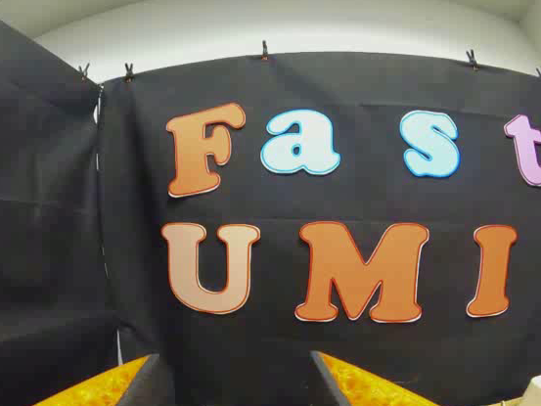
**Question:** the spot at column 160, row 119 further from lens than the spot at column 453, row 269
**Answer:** Yes

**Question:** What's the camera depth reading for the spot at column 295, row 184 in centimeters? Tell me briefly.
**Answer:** Approximately 81.5 centimeters.

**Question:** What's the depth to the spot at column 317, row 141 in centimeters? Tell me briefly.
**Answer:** Around 83.2 centimeters.

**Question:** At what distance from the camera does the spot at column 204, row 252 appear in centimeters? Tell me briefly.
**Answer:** Depth: 81.5 centimeters.

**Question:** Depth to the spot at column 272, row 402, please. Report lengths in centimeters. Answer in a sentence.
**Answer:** The depth is 71.1 centimeters.

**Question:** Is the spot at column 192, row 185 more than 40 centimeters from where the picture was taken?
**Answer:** Yes

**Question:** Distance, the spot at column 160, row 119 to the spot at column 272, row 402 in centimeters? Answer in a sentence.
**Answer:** That's roughly 102.6 centimeters.

